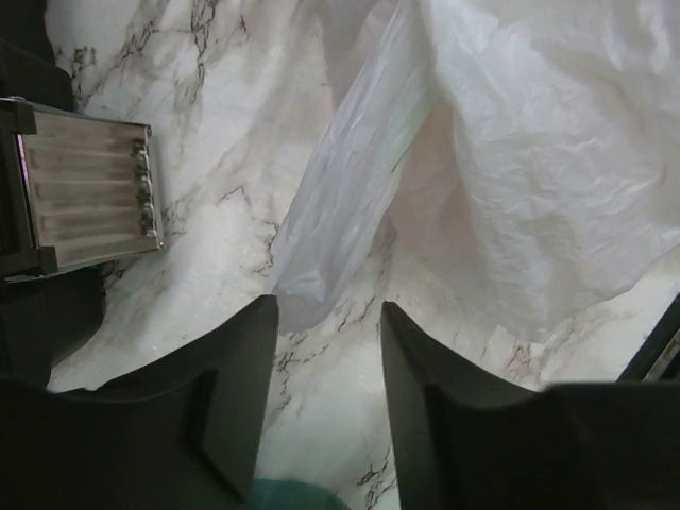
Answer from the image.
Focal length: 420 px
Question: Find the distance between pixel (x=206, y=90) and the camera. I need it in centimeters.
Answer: 22.0 centimeters

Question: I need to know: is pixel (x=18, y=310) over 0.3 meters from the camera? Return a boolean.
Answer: False

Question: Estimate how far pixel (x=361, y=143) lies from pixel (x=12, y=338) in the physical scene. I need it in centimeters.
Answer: 13.2 centimeters

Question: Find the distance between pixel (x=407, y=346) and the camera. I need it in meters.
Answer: 0.101 meters

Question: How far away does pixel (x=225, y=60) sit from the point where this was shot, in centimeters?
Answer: 21.7 centimeters

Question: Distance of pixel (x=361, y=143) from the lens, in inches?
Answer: 5.3 inches

